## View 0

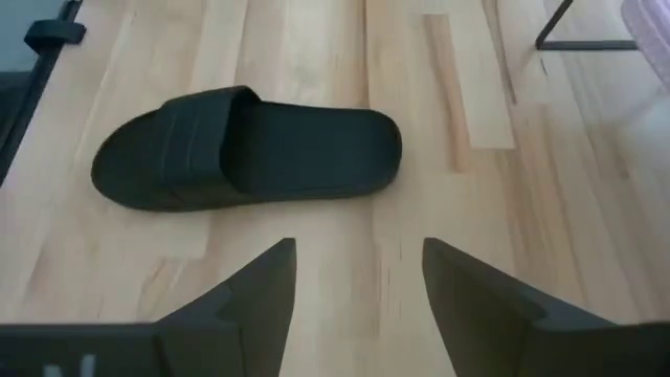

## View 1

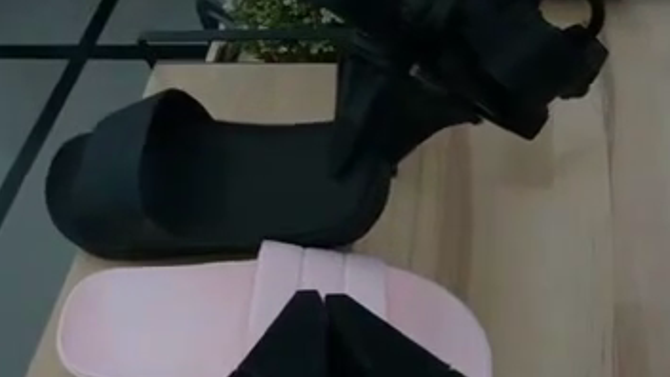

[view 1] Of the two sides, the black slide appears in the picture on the left.
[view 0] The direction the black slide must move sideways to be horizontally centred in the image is right.
